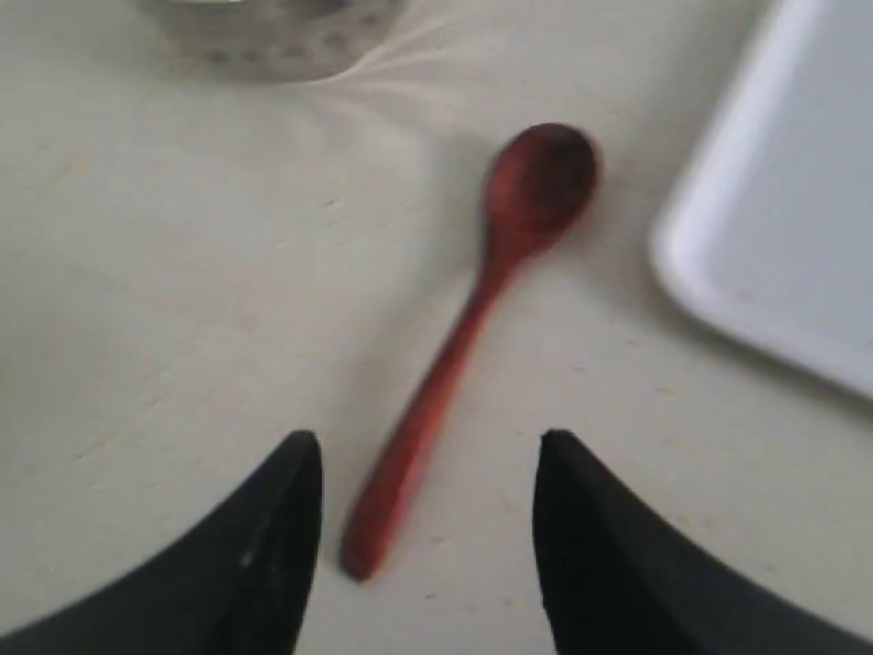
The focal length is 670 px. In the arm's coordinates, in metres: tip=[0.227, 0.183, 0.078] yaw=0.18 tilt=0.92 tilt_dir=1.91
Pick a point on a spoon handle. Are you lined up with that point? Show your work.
Spoon handle: pixel (396, 478)
Going straight down, the gripper lands at: (486, 569)
Error right in the image ≈ -0.026 m
Error up in the image ≈ 0.025 m
Image right, in the arm's axes = (cos(yaw), sin(yaw)) = (cos(0.18), sin(0.18)) = (0.984, 0.179)
Image up, in the arm's axes = (-sin(yaw), cos(yaw)) = (-0.179, 0.984)
Move = error right × image right + error up × image up = -0.026 × (0.984, 0.179) + 0.025 × (-0.179, 0.984) = (-0.030, 0.020) m
New position = tip + move = (0.227, 0.183) + (-0.030, 0.020) = (0.197, 0.203) m
Distance to move = √((-0.030)² + 0.020²) = 0.036 m
Lined up (within 0.02 m)? 0.036 ≥ 0.02, so no
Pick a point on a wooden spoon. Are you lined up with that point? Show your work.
Wooden spoon: pixel (543, 178)
Going straight down, the gripper lands at: (486, 569)
Error right in the image ≈ 0.028 m
Error up in the image ≈ 0.140 m
Image right, in the arm's axes = (cos(yaw), sin(yaw)) = (cos(0.18), sin(0.18)) = (0.984, 0.179)
Image up, in the arm's axes = (-sin(yaw), cos(yaw)) = (-0.179, 0.984)
Move = error right × image right + error up × image up = 0.028 × (0.984, 0.179) + 0.140 × (-0.179, 0.984) = (0.002, 0.143) m
New position = tip + move = (0.227, 0.183) + (0.002, 0.143) = (0.229, 0.326) m
Distance to move = √(0.002² + 0.143²) = 0.143 m
Lined up (within 0.02 m)? 0.143 ≥ 0.02, so no
